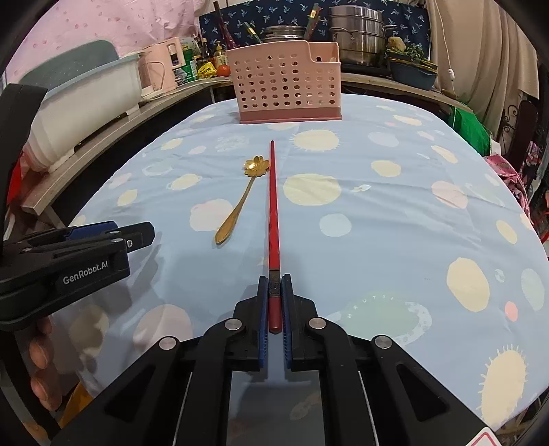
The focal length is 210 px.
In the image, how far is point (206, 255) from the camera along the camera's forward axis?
0.153m

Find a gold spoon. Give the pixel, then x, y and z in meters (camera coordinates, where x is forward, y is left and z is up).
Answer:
(240, 202), at (0.190, 0.033, 0.025)

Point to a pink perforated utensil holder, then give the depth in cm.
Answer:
(286, 84), 28.5 cm

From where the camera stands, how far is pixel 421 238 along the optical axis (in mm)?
138

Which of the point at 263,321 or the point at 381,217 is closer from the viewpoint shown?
the point at 263,321

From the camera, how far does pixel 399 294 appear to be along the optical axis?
0.371 ft

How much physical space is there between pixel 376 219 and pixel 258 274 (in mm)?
102

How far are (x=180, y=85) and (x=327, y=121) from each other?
781 millimetres

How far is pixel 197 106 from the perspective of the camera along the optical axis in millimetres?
695

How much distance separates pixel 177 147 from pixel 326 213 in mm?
288

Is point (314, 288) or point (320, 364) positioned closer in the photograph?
point (320, 364)

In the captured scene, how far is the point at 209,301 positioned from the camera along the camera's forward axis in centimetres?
12.7

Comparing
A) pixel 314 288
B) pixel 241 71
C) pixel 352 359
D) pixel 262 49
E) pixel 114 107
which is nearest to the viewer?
pixel 352 359

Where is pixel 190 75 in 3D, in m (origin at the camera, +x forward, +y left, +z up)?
(0.740, 0.400, 0.727)

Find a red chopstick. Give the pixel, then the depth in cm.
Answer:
(273, 213), 17.0 cm

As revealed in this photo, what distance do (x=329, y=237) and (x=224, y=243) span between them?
0.079 meters

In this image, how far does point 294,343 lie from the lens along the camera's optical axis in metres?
0.067

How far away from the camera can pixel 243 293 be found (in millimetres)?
129

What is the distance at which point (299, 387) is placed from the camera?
0.086 meters

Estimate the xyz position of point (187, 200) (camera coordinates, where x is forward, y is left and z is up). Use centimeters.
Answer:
(20.5, 9.1, 3.1)
